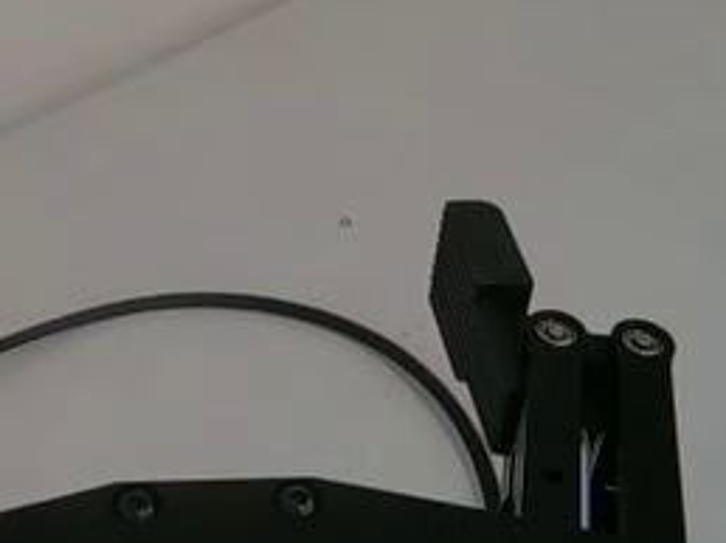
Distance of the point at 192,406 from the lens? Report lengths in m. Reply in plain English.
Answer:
The point at 192,406 sits about 0.352 m away.
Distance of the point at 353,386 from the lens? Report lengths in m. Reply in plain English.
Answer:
The point at 353,386 sits about 0.351 m away.
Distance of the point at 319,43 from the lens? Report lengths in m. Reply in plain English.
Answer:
The point at 319,43 sits about 0.537 m away.
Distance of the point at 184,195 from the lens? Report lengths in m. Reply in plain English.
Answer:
The point at 184,195 sits about 0.447 m away.
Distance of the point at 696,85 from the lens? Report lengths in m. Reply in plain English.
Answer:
The point at 696,85 sits about 0.462 m away.
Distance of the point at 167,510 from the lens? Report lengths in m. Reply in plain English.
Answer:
The point at 167,510 sits about 0.112 m away.
